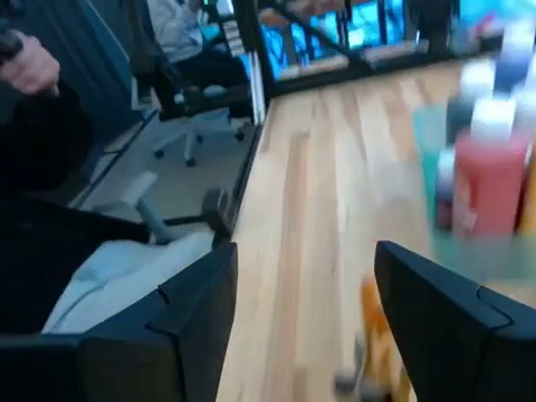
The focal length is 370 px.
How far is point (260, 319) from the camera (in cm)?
36.8
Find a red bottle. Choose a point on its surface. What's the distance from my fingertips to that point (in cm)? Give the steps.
Where the fingertips would meet: pixel (316, 259), depth: about 10.9 cm
Red bottle: pixel (489, 166), depth: about 26.6 cm
Forward = object depth - fingertip depth = 26.6 - 10.9 = 15.7 cm
Right of the fingertips: about 14.3 cm
Down from the fingertips: about -4.1 cm
Total distance = sqrt(forward^2 + right^2 + down^2) = sqrt(15.7^2 + 14.3^2 + (-4.1)^2) = 21.6 cm
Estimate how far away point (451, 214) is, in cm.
34.3
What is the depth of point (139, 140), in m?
3.11
